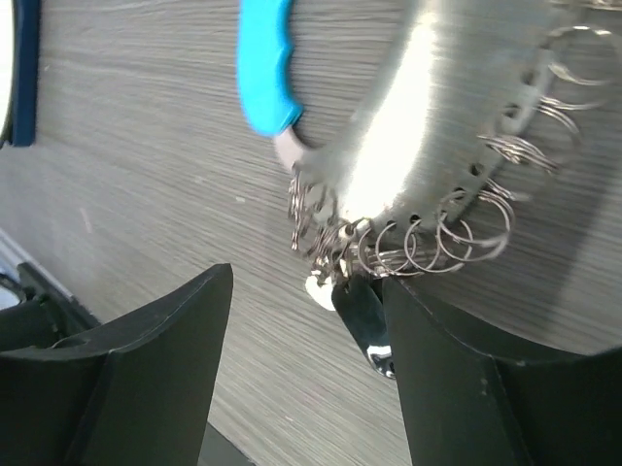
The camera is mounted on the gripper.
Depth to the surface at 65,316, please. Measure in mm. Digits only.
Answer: 381
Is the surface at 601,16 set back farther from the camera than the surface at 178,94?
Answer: no
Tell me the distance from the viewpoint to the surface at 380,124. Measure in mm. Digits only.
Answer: 135
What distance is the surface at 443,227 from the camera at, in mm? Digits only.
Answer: 128
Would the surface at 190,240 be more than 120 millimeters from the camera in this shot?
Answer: yes
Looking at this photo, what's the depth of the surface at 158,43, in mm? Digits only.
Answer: 208
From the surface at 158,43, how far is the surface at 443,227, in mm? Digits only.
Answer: 184
